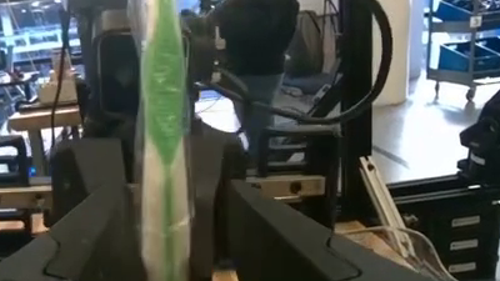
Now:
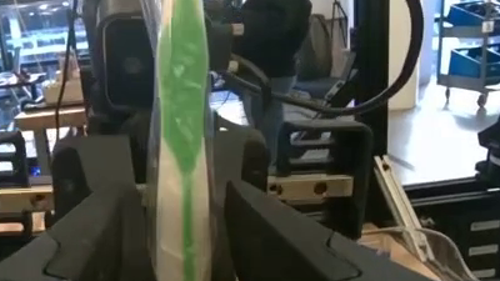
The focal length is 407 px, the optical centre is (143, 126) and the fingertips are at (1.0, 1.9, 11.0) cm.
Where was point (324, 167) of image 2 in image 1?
[300, 169]
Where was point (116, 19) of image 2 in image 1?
[109, 35]
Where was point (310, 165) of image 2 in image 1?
[286, 167]
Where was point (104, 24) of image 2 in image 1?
[98, 40]
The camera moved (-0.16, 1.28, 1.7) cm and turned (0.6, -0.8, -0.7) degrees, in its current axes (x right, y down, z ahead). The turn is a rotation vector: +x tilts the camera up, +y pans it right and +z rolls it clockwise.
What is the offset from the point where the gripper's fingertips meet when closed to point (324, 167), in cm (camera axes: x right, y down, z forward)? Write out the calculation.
Match in image 1: (300, 169)
Lens distortion: small
With the camera's turn undone = (300, 169) rotated by (-0.6, 0.8, 0.7) degrees = (306, 176)
Disparity in x = 306 - 324 = -18 px
Pixels from centre = 306 - 143 = 163 px
Depth = (focal length * move right - pixels from centre * move ahead) / disparity = (407 * (-0.16) - 163 * 1.7) / (-18) = (-65.12 - 277.1) / (-18) = -342.22 / (-18) = 19.0 cm
Right of the camera = (x - centre x) * depth / focal length = (324 - 143) * 19.0 / 407 = 8.4 cm
Down from the camera = (y - centre y) * depth / focal length = (167 - 126) * 19.0 / 407 = 1.9 cm
From the fingertips = (right, down, depth) - fingertips = (8.4, 1.9, 19.0) - (1.0, 1.9, 11.0) = (7.4, 0.0, 8.0) cm
Is that point where the fingertips would close? no
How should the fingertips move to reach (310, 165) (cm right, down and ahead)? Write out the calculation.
Match in image 1: (286, 167)
Lens distortion: small
With the camera's turn undone = (286, 167) rotated by (-0.6, 0.8, 0.7) degrees = (292, 173)
Disparity in x = 292 - 310 = -18 px
Pixels from centre = 292 - 143 = 149 px
Depth = (focal length * move right - pixels from centre * move ahead) / disparity = (407 * (-0.16) - 149 * 1.7) / (-18) = (-65.12 - 253.3) / (-18) = -318.42 / (-18) = 17.7 cm
Right of the camera = (x - centre x) * depth / focal length = (310 - 143) * 17.7 / 407 = 7.3 cm
Down from the camera = (y - centre y) * depth / focal length = (165 - 126) * 17.7 / 407 = 1.7 cm
From the fingertips = (right, down, depth) - fingertips = (7.3, 1.7, 17.7) - (1.0, 1.9, 11.0) = (6.3, -0.2, 6.7) cm
Is that point where the fingertips would close? no
